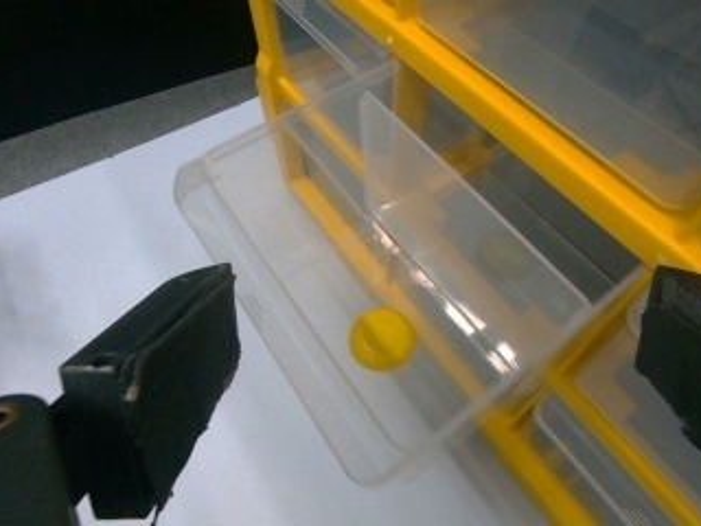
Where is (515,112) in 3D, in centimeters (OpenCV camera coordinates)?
(5.1, -4.7, 14.4)

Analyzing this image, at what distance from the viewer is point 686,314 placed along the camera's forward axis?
0.073 meters

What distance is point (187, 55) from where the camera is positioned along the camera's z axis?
131.3 cm

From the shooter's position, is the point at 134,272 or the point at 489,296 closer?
the point at 489,296

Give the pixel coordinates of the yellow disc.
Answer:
(382, 338)

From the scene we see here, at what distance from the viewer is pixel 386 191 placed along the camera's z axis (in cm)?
21.3

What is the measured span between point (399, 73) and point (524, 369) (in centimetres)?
12.4

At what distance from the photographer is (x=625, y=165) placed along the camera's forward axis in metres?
0.123

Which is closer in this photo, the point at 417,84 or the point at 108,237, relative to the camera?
the point at 417,84

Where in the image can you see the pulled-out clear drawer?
[288,318]

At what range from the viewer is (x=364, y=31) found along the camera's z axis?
0.191m

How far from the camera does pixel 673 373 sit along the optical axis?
76mm

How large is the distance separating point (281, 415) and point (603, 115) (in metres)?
0.259

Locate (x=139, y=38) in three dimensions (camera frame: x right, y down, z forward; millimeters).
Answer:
(-518, -554, 1210)

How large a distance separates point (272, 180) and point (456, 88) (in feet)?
0.254

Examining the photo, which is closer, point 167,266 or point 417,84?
point 417,84

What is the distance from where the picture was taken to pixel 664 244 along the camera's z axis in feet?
0.382

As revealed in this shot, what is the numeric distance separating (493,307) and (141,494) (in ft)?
0.465

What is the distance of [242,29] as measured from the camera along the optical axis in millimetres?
1337
